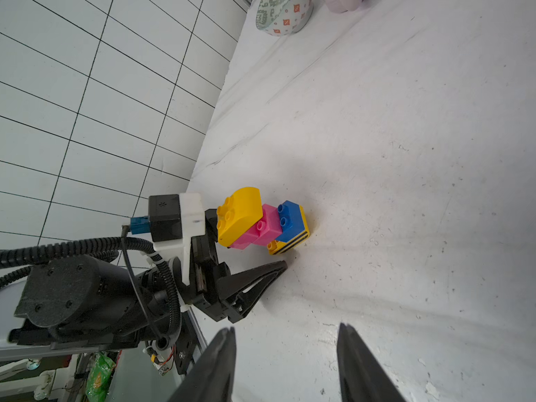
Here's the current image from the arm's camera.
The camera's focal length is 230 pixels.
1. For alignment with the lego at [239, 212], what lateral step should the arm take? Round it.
It's 4 cm to the left.
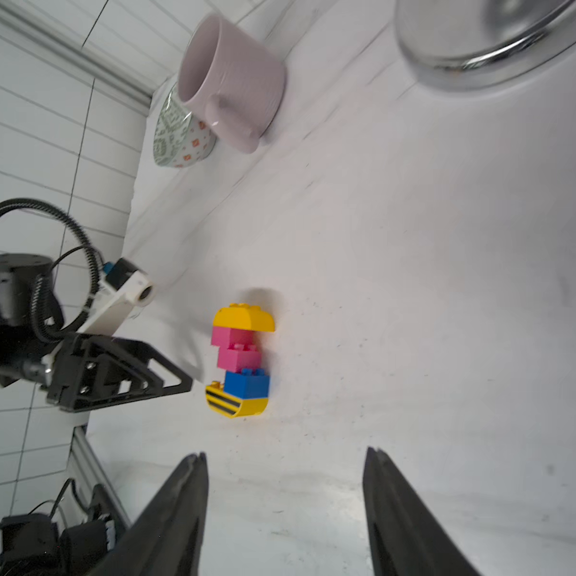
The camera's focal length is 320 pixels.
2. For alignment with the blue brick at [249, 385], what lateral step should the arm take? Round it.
It's 3 cm to the left.
